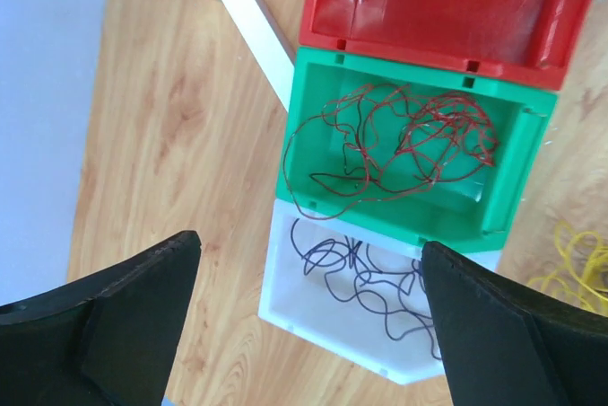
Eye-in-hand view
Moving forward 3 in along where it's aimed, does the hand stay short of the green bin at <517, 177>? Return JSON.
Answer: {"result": true}
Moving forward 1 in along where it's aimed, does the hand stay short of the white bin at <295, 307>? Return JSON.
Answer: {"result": true}
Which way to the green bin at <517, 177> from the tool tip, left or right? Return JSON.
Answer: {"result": "right"}
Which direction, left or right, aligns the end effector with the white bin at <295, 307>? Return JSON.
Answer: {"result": "left"}
